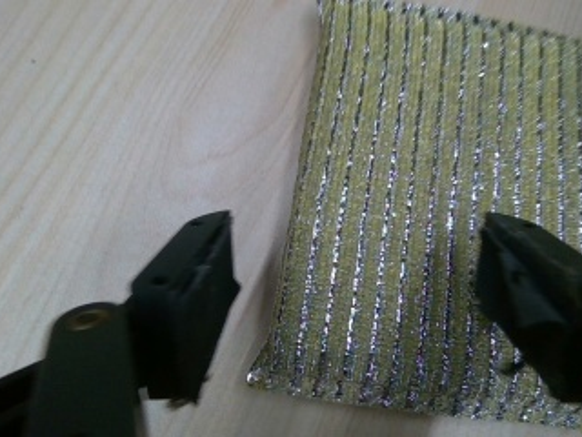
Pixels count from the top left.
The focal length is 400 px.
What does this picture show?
A close-up of a yellowish-gold pad with shiny silvery stripes lying on a light wood-grain surface, with black gripper fingers on either side.

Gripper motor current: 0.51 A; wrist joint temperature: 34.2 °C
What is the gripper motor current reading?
0.51 A

how far away is the gold sponge @ (x=431, y=226) from the camera in this shot
Use cm.
The camera is 11.9cm from the gold sponge @ (x=431, y=226).

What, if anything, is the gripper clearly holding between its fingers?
Nothing clearly held

